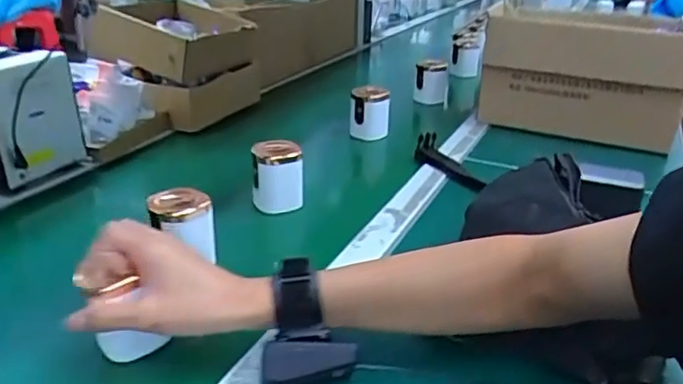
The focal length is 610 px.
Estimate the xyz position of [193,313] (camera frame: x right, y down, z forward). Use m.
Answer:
(-0.105, 0.086, 0.431)

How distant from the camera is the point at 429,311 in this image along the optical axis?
0.46 metres

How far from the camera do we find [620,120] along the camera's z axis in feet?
3.08

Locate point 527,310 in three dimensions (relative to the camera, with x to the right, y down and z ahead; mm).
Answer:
(138, 88, 450)

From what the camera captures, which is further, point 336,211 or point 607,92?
point 336,211

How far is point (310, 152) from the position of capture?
1.35 m

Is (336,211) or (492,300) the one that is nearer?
(492,300)

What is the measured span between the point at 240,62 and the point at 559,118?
535 mm

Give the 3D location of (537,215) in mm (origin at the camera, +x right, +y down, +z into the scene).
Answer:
(191, 23, 592)

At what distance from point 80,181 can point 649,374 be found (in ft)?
2.25

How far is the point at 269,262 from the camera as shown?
1178 mm

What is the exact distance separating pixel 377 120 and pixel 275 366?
1.938ft

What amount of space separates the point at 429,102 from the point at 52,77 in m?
0.68

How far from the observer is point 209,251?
23.27 inches

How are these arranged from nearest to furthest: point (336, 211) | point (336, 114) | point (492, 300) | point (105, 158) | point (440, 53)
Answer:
point (492, 300), point (105, 158), point (336, 211), point (336, 114), point (440, 53)

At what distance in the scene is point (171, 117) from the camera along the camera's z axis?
950mm

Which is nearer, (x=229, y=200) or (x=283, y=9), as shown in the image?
(x=229, y=200)

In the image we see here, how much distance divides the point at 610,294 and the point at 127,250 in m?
0.35

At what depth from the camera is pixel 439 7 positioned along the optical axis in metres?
2.50

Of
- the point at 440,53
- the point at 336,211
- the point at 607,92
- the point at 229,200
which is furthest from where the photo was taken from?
the point at 440,53

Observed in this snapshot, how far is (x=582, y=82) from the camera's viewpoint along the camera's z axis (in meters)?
0.95

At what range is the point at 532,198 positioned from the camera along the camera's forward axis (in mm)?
596

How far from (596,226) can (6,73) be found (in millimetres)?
629
